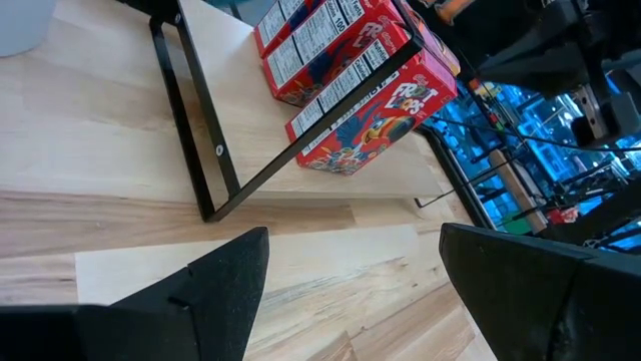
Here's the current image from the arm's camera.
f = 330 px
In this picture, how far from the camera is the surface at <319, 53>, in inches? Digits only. 9.5
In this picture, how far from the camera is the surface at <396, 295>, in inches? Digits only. 13.8
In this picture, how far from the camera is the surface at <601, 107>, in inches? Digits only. 11.0
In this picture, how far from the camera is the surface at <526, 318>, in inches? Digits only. 2.6
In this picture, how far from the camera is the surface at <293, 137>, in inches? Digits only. 9.9
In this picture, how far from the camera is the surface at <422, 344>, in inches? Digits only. 13.2
